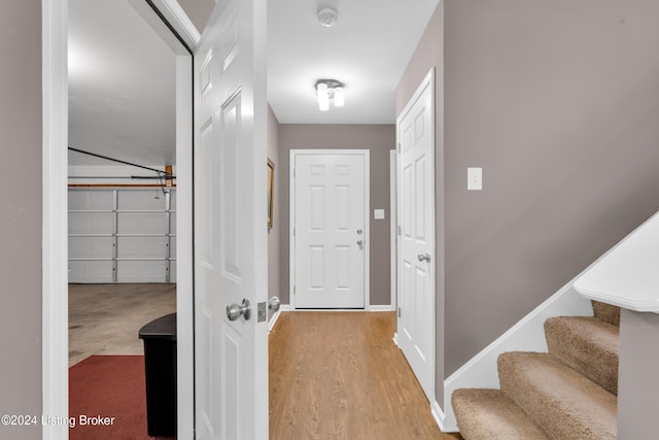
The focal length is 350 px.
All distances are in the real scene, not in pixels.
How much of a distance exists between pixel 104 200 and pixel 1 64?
7367 millimetres

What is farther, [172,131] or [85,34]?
[172,131]

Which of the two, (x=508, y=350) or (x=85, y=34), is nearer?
(x=508, y=350)

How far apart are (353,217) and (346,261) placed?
1.79 ft

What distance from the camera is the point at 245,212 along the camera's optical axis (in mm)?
982

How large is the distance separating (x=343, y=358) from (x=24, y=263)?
2.49m

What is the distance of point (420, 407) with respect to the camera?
6.81 ft

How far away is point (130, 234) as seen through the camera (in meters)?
6.89

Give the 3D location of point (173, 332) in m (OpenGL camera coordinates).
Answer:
(-0.75, -0.54, -1.66)

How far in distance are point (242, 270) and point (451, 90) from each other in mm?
1507

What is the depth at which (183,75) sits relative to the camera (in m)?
1.58

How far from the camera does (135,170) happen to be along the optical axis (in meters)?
7.00

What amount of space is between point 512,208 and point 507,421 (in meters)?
1.03

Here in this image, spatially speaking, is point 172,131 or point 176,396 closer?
point 176,396

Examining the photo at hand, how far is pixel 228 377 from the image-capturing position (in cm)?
116

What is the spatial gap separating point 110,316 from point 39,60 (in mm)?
4557

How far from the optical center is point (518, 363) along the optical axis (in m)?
1.66

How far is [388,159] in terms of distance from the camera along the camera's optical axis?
4.37 metres

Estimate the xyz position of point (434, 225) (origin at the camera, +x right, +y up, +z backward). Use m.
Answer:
(0.61, -0.03, -2.02)

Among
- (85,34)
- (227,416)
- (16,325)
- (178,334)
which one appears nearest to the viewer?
(16,325)

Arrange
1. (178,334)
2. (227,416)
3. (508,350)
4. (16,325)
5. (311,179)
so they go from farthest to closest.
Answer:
(311,179), (508,350), (178,334), (227,416), (16,325)

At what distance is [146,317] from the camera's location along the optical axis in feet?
14.3

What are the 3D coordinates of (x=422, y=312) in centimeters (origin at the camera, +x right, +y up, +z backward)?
(62, -61, -229)
